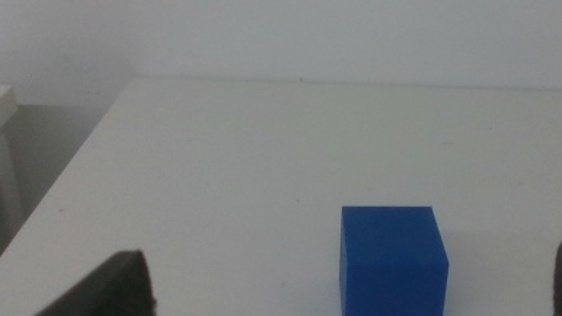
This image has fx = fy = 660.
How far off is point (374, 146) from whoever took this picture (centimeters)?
53.6

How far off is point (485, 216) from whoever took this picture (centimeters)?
44.5

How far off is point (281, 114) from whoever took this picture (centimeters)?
59.5

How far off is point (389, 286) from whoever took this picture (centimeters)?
32.5

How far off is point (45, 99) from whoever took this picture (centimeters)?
69.9

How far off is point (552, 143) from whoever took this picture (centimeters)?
53.0

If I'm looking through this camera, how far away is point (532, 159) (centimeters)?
51.0

